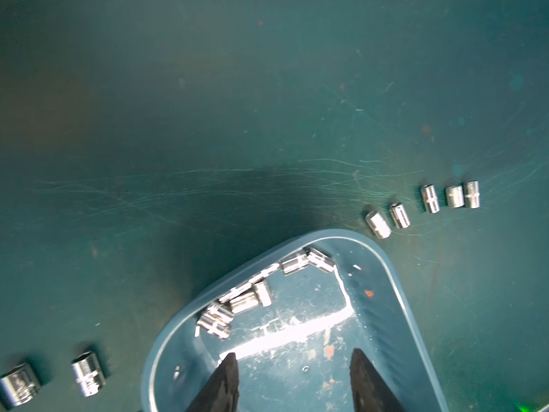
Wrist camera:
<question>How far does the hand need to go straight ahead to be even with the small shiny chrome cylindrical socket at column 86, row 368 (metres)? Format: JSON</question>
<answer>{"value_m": 0.035}</answer>
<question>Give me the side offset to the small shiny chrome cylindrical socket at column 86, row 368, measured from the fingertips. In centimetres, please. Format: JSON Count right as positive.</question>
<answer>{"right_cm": -14.6}</answer>
